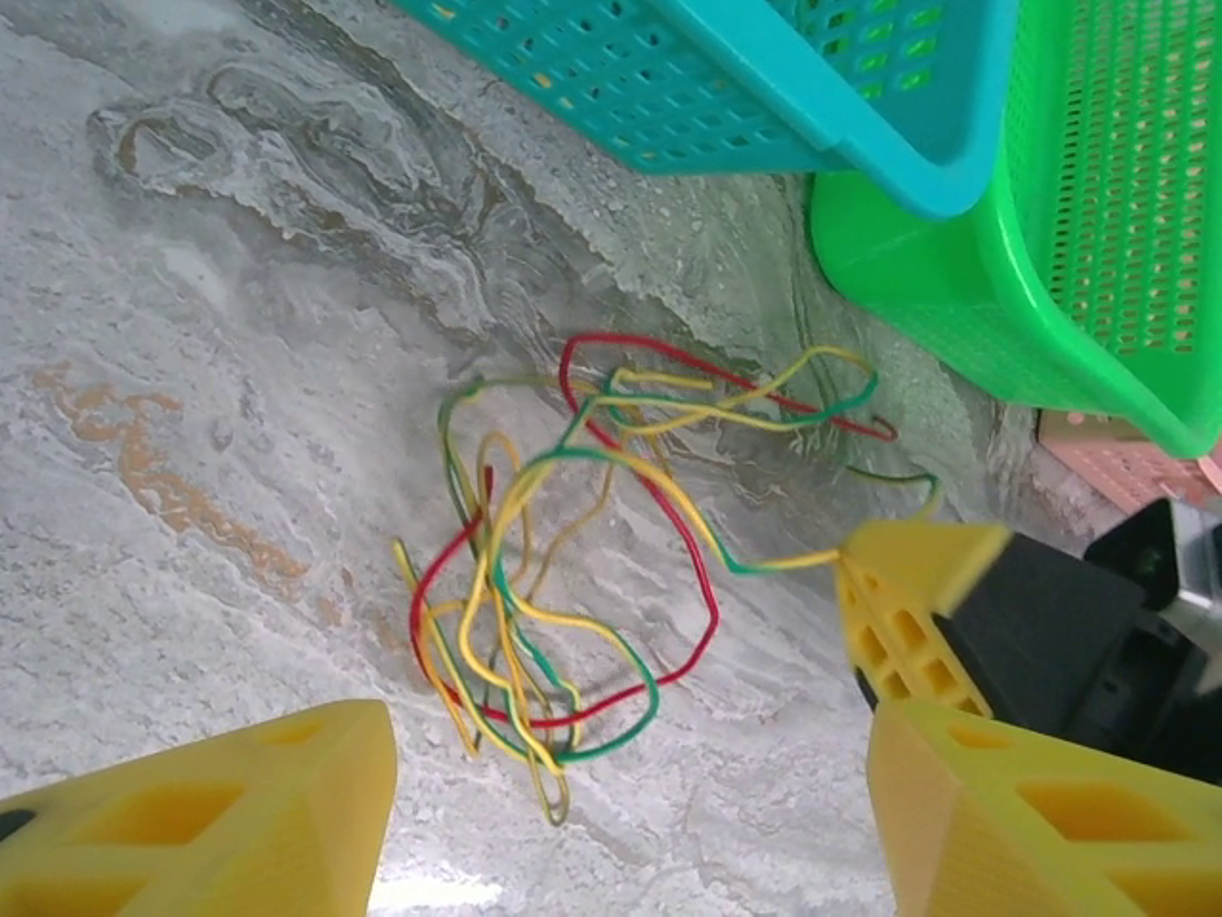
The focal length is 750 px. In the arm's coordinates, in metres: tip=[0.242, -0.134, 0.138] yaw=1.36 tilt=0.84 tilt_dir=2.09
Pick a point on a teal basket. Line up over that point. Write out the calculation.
Teal basket: pixel (684, 86)
Going straight down, the gripper lands at: (314, 626)
Offset right in the image ≈ 0.060 m
Offset up in the image ≈ 0.131 m
Image right, in the arm's axes = (cos(yaw), sin(yaw)) = (cos(1.36), sin(1.36)) = (0.209, 0.978)
Image up, in the arm's axes = (-sin(yaw), cos(yaw)) = (-0.978, 0.209)
Move = offset right × image right + offset up × image up = 0.060 × (0.209, 0.978) + 0.131 × (-0.978, 0.209) = (-0.116, 0.086) m
Target = tip + move = (0.242, -0.134) + (-0.116, 0.086) = (0.126, -0.048) m
Distance to move = √((-0.116)² + 0.086²) = 0.144 m
Lined up before moving (within 0.02 m)? 0.144 ≥ 0.02, so no
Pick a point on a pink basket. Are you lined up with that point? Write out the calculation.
Pink basket: pixel (1104, 449)
Going straight down, the gripper lands at: (314, 626)
Offset right in the image ≈ 0.424 m
Offset up in the image ≈ 0.065 m
Image right, in the arm's axes = (cos(yaw), sin(yaw)) = (cos(1.36), sin(1.36)) = (0.209, 0.978)
Image up, in the arm's axes = (-sin(yaw), cos(yaw)) = (-0.978, 0.209)
Move = offset right × image right + offset up × image up = 0.424 × (0.209, 0.978) + 0.065 × (-0.978, 0.209) = (0.025, 0.428) m
Target = tip + move = (0.242, -0.134) + (0.025, 0.428) = (0.267, 0.294) m
Distance to move = √(0.025² + 0.428²) = 0.429 m
Lined up (within 0.02 m)? 0.429 ≥ 0.02, so no
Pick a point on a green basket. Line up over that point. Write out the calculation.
Green basket: pixel (1072, 291)
Going straight down, the gripper lands at: (314, 626)
Offset right in the image ≈ 0.398 m
Offset up in the image ≈ 0.154 m
Image right, in the arm's axes = (cos(yaw), sin(yaw)) = (cos(1.36), sin(1.36)) = (0.209, 0.978)
Image up, in the arm's axes = (-sin(yaw), cos(yaw)) = (-0.978, 0.209)
Move = offset right × image right + offset up × image up = 0.398 × (0.209, 0.978) + 0.154 × (-0.978, 0.209) = (-0.067, 0.421) m
Target = tip + move = (0.242, -0.134) + (-0.067, 0.421) = (0.175, 0.287) m
Distance to move = √((-0.067)² + 0.421²) = 0.426 m
Lined up before moving (within 0.02 m)? 0.426 ≥ 0.02, so no
